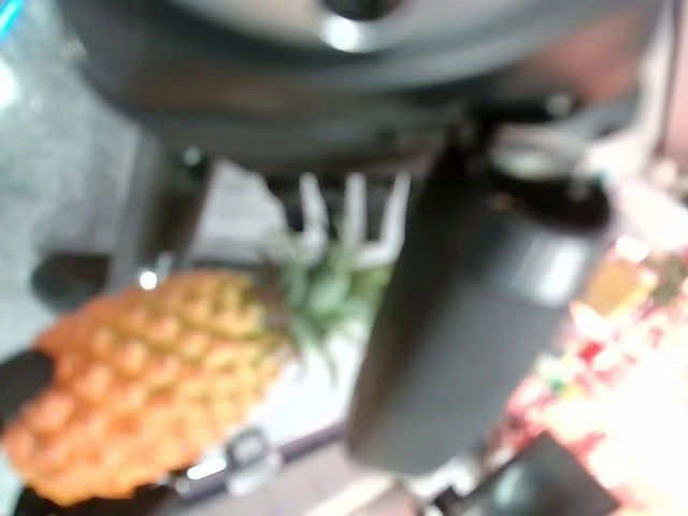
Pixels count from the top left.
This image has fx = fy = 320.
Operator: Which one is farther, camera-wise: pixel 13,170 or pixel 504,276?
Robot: Pixel 13,170
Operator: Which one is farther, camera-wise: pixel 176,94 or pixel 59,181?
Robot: Pixel 59,181
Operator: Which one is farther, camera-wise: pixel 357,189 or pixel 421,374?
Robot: Pixel 357,189
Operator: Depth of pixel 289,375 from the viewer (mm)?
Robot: 159 millimetres
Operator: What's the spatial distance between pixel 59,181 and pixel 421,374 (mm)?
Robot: 537 millimetres
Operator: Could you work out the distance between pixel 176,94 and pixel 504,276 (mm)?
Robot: 71 millimetres
